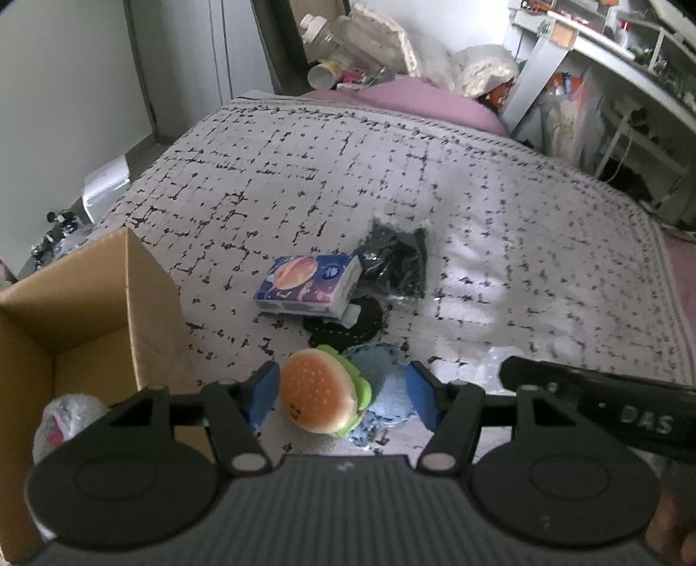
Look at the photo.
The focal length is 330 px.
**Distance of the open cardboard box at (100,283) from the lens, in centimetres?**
18.8 cm.

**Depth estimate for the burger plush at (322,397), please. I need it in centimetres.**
17.8 cm.

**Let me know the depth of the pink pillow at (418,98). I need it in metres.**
0.487 m.

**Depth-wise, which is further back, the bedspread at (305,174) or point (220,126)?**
Point (220,126).

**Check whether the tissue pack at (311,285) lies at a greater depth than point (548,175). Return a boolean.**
False

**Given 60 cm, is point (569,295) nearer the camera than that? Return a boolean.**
True

